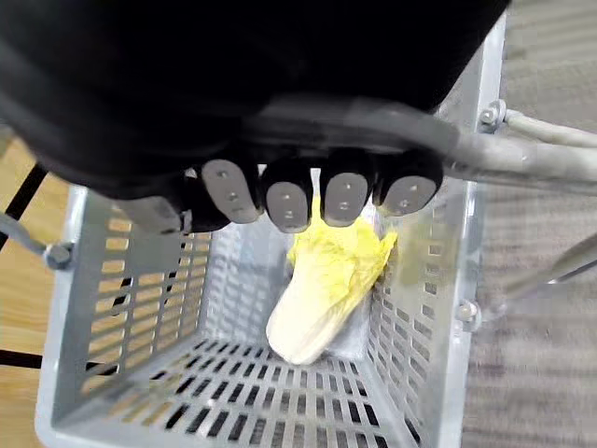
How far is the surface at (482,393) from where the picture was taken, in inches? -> 17.9
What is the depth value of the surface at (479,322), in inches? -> 5.6
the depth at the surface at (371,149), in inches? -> 3.0
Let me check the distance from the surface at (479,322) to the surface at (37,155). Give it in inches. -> 7.1
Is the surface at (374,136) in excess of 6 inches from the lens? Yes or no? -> No.
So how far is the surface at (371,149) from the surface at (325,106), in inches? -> 0.8
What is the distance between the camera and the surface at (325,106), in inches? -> 2.5
